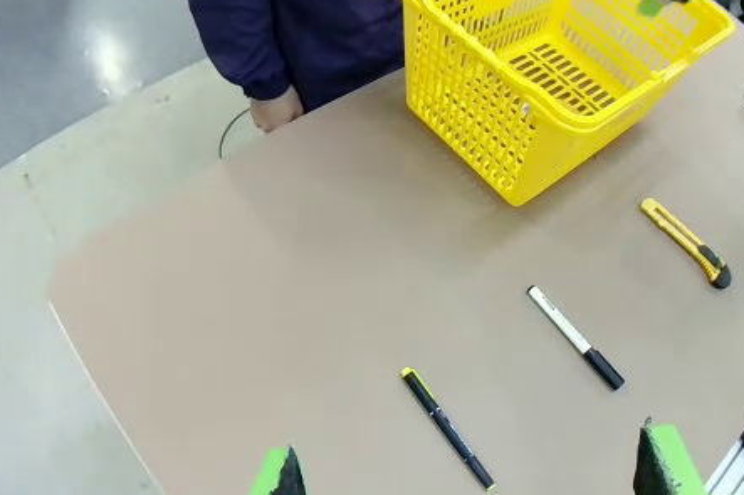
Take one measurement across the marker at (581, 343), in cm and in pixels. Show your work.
Real size ≈ 13.7 cm
Opposite edges: (529, 287), (620, 386)
Size in pixels = √((620 - 529)² + (386 - 287)²) = 134 px
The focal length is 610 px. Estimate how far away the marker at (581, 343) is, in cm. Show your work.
Depth = focal length · real size / size in pixels = 610 · 13.7 / 134 = 62.4 cm
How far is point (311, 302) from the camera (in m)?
0.571
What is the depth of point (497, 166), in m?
0.623
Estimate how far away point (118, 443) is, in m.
1.278
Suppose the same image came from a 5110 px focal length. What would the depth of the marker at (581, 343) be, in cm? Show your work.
Depth = focal length · real size / size in pixels = 5110 · 13.7 / 134 = 522.4 cm
